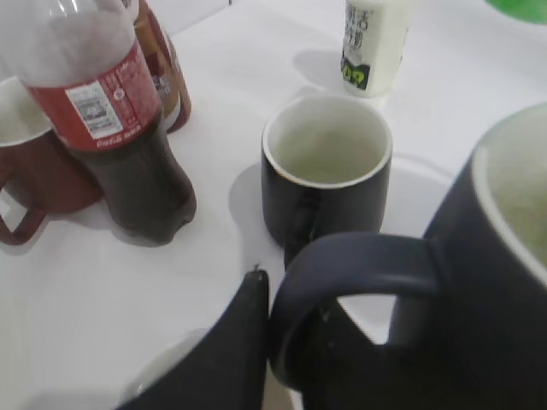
the point at (x=33, y=369) depth estimate = 27 centimetres.
distance camera to the small white bottle at (x=373, y=42) = 36 centimetres.
closer to viewer the point at (x=314, y=289) vs the point at (x=87, y=54) = The point at (x=314, y=289).
